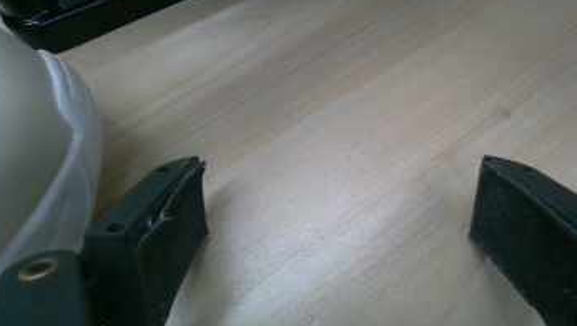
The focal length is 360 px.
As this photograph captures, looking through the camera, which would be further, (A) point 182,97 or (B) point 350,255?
(A) point 182,97

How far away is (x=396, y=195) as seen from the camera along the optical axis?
0.11 metres

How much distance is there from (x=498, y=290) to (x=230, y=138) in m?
0.09

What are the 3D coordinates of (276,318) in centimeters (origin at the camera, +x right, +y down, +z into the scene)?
(-0.3, 4.0, 9.4)

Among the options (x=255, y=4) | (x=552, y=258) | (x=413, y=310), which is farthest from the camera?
(x=255, y=4)

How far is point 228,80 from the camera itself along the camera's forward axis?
0.13 meters

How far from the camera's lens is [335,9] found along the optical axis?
0.481 feet

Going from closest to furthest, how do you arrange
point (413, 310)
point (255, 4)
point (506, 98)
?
point (413, 310)
point (506, 98)
point (255, 4)

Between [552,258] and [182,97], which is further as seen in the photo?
[182,97]

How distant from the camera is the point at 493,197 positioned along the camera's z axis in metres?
0.08

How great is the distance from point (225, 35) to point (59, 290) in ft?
0.36

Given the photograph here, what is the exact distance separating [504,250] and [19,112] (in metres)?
0.11

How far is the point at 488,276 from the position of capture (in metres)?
0.10

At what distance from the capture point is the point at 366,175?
111mm

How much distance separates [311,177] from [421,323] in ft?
0.16

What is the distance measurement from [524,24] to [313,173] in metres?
0.11

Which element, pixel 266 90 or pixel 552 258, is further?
pixel 266 90

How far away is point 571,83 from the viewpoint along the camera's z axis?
12.2 centimetres

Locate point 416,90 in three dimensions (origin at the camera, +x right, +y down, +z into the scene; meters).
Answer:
(0.046, -0.026, 0.125)

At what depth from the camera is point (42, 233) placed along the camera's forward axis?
0.270ft

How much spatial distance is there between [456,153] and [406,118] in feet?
0.07

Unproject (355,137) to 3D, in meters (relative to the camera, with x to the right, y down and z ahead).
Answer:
(0.022, -0.009, 0.118)

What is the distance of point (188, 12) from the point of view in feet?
0.48
